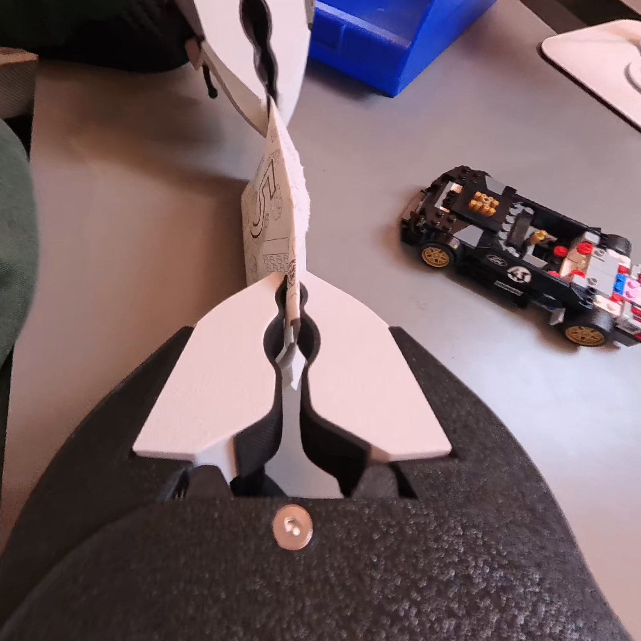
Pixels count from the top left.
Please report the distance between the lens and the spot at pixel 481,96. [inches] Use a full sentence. The camera is separated from the spot at pixel 481,96 by 12.6in.
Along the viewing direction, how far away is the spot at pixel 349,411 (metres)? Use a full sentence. The z-distance from the camera to the spot at pixel 349,411 is 0.074m.
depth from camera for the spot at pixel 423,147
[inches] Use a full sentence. The distance between the lens and the spot at pixel 423,147 is 11.1in.
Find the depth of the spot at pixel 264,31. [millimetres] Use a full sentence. The range from the camera to the spot at pixel 264,31 is 172mm.
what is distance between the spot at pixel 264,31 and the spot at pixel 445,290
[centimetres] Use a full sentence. The spot at pixel 264,31 and the spot at pixel 445,290 sit about 19.1cm from each other.
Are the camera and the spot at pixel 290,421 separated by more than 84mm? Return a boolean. true
